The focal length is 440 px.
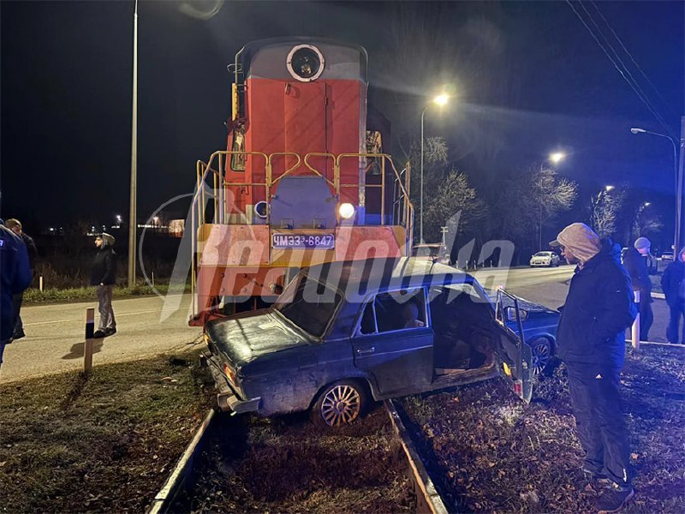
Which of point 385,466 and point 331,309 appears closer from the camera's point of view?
point 385,466

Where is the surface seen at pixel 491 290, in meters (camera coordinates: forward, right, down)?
(6.69, 2.28, 0.52)

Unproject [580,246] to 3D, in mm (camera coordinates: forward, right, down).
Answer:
(3525, 1919, -86)

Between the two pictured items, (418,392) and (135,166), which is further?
(135,166)

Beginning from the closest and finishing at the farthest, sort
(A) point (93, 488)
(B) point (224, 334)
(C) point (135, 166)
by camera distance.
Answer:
(A) point (93, 488), (B) point (224, 334), (C) point (135, 166)

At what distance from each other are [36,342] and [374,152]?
273 inches

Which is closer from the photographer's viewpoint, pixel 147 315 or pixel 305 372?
pixel 305 372

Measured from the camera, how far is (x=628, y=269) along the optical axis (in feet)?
23.6

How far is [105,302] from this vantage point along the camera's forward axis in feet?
26.6

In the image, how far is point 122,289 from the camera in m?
15.9

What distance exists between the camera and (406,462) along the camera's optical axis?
11.5 ft

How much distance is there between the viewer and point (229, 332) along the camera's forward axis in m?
4.76

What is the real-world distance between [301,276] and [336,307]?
1.10m

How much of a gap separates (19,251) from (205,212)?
232 cm

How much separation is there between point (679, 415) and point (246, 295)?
4868 millimetres

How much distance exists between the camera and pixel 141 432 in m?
4.21

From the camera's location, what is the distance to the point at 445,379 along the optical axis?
4664 mm

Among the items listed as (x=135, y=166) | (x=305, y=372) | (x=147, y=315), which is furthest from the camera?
(x=135, y=166)

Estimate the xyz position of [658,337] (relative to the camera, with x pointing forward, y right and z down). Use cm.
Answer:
(840, 607, 155)

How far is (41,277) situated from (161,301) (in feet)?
15.6

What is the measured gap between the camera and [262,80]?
22.9 feet

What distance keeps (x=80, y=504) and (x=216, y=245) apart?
117 inches

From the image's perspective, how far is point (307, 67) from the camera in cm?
698
